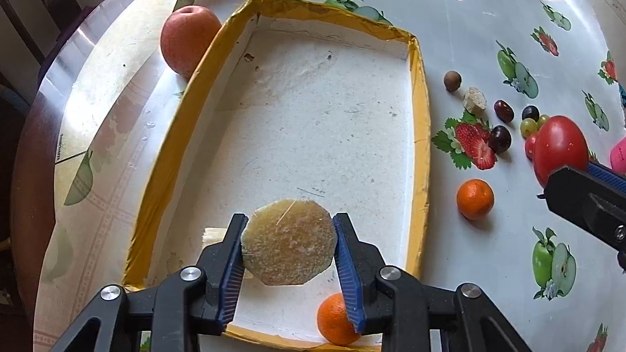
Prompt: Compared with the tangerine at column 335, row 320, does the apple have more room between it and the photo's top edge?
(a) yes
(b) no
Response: (b)

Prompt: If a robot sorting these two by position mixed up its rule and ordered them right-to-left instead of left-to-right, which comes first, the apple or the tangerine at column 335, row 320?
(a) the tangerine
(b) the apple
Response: (a)

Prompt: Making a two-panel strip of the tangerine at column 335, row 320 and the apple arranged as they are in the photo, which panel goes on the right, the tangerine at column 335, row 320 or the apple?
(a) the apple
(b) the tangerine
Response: (b)

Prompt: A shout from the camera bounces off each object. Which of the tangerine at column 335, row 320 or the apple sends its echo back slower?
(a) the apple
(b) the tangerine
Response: (a)

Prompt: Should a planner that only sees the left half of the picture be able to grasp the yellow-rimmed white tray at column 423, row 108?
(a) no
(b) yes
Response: (a)

